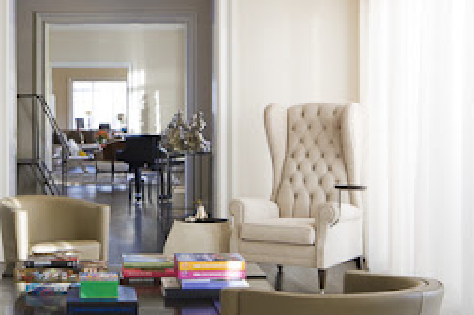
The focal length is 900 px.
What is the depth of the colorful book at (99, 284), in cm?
346.7
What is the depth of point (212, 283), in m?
3.789
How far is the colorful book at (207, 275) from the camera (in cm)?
382.6
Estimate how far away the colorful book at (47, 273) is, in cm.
392.0
